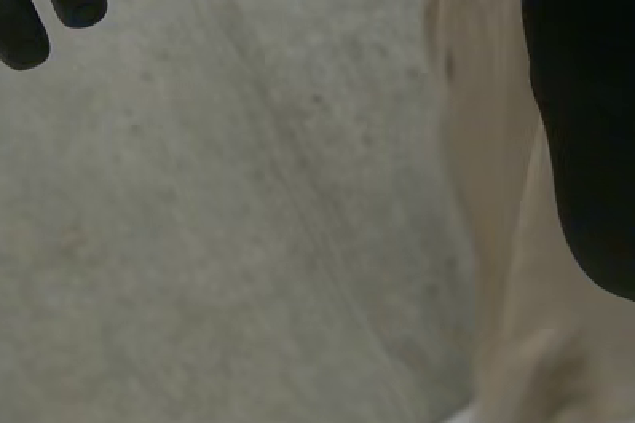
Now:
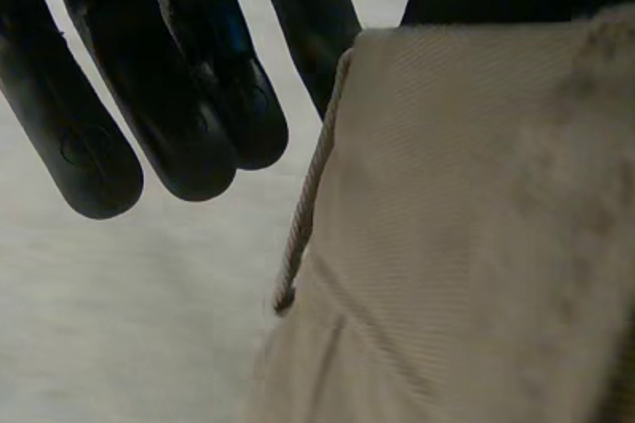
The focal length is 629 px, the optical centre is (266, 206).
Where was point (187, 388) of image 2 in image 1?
[247, 134]
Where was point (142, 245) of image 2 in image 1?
[214, 7]
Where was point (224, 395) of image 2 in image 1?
[277, 142]
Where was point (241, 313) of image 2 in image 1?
[296, 78]
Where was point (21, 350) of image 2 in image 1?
[108, 87]
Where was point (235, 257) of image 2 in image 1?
[294, 29]
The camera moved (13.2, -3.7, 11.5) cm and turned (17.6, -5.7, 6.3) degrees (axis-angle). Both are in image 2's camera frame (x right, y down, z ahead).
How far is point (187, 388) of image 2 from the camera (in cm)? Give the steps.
Match in image 1: (247, 134)
Lens distortion: small
With the camera's turn undone = (247, 134) rotated by (-17.6, 5.7, -6.3) degrees = (313, 328)
Disparity in x = 313 - 187 = 126 px
Pixels from centre = 313 - 266 = 47 px
Depth = (focal length * move right - pixels from centre * move ahead) / disparity = (629 * 13.2 - 47 * 11.5) / 126 = (8302.8 - 540.5) / 126 = 7762.3 / 126 = 61.6 cm
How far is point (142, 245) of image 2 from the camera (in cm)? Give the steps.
Match in image 1: (214, 7)
Lens distortion: small
With the camera's turn undone = (214, 7) rotated by (-17.6, 5.7, -6.3) degrees = (268, 210)
Disparity in x = 268 - 142 = 126 px
Pixels from centre = 268 - 266 = 2 px
Depth = (focal length * move right - pixels from centre * move ahead) / disparity = (629 * 13.2 - 2 * 11.5) / 126 = (8302.8 - 23) / 126 = 8279.8 / 126 = 65.7 cm
